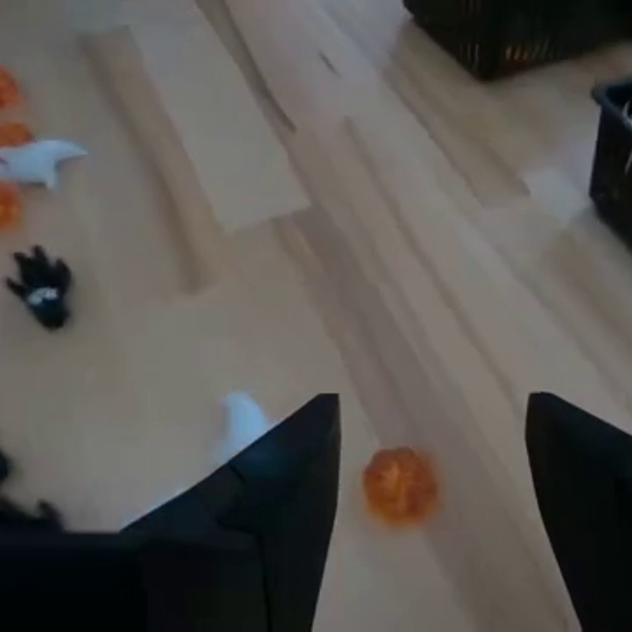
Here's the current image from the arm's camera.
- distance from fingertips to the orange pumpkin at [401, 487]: 8 centimeters.
